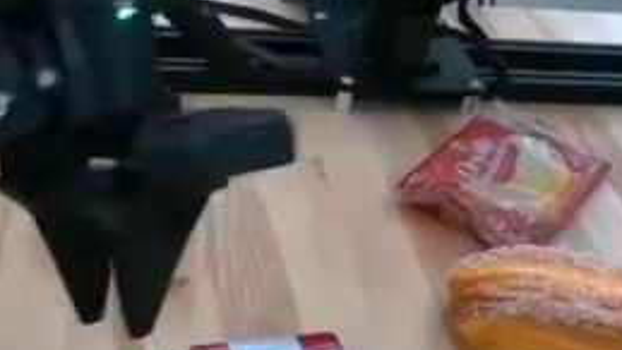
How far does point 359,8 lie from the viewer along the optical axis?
73.2 centimetres

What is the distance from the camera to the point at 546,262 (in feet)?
1.444

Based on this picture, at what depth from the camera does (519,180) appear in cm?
57.9

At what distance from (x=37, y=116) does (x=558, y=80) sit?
0.534 m

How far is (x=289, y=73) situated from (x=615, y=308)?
1.050ft

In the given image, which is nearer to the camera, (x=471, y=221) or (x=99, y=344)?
(x=99, y=344)

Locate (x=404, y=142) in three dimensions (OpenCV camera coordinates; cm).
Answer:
(7.0, -2.3, 61.9)

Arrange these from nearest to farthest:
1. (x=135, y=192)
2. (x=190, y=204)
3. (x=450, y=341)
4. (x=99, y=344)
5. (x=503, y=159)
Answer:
(x=135, y=192) → (x=190, y=204) → (x=99, y=344) → (x=450, y=341) → (x=503, y=159)

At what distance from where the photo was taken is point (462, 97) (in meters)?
0.663

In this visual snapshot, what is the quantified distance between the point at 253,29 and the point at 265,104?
0.092 m

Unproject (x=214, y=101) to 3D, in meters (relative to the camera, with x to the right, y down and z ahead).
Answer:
(-0.077, -0.057, 0.625)

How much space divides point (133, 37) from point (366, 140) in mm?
336

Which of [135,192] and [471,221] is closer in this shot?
[135,192]

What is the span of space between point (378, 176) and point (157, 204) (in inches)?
11.20

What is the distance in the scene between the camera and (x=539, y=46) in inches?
29.52

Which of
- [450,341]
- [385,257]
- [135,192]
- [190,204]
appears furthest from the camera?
[385,257]

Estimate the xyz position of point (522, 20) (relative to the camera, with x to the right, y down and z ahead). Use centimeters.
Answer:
(20.4, -14.8, 81.8)

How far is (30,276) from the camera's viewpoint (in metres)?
0.441

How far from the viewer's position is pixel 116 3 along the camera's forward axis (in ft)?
0.962

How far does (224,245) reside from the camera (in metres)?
0.492

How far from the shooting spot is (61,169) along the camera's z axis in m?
0.317

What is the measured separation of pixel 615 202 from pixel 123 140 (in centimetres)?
42.6
